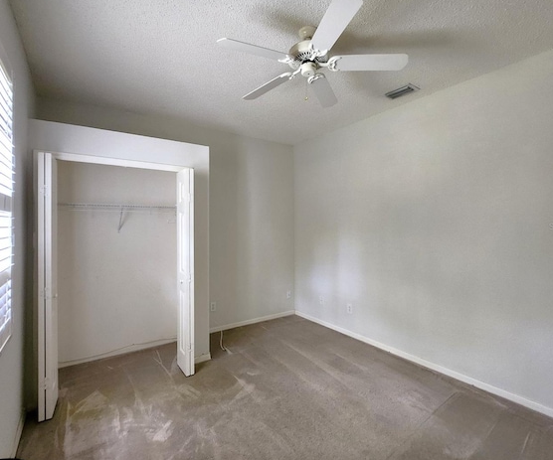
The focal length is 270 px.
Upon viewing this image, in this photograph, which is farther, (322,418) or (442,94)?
(442,94)

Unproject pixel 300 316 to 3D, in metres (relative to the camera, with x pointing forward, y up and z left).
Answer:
(4.30, -1.36, -0.38)

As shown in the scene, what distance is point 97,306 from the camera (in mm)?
2869

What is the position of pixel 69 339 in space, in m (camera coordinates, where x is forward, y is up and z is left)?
(2.72, -1.11, 2.11)

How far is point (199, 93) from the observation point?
2609mm

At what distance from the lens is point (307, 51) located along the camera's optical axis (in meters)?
1.61

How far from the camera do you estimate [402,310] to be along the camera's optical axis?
9.91 ft

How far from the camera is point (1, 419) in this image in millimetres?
1412

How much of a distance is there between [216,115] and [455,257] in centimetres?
293

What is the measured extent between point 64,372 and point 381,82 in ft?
13.3

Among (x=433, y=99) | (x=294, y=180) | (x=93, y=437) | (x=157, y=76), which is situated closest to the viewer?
(x=93, y=437)

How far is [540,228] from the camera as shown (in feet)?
6.96

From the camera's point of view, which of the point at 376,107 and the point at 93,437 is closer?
the point at 93,437

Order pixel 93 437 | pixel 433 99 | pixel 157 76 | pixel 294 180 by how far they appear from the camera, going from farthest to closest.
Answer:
pixel 294 180, pixel 433 99, pixel 157 76, pixel 93 437

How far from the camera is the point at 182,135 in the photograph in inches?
132

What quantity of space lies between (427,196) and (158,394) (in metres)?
3.11

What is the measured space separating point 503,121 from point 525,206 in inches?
28.3

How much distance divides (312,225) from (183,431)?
9.49 feet

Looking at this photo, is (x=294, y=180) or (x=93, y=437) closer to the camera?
(x=93, y=437)

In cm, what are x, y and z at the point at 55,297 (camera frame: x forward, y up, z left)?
(203, -51, 169)

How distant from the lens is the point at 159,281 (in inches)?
127

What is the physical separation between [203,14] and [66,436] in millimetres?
2909

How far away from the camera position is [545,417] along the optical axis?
2.09 meters
